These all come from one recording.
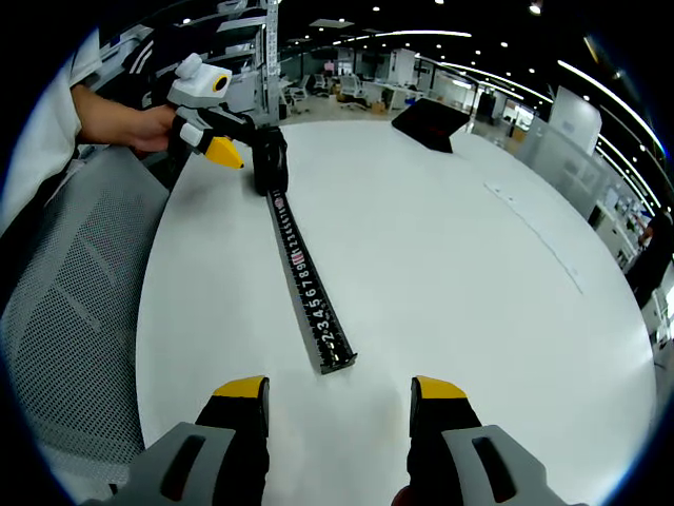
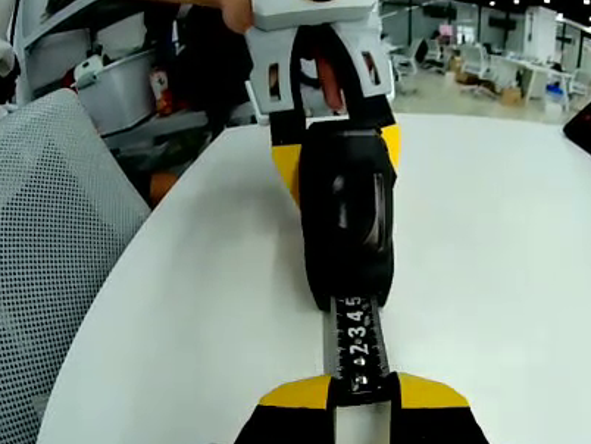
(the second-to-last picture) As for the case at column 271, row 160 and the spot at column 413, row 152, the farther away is the spot at column 413, row 152.
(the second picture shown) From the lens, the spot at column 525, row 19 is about 3.498 m away.
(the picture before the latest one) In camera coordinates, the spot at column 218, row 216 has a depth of 0.249 m.
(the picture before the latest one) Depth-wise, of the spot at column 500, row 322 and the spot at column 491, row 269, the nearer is the spot at column 500, row 322.
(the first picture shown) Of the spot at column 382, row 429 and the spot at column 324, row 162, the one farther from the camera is the spot at column 324, row 162.
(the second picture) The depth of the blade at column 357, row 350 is 0.120 m.
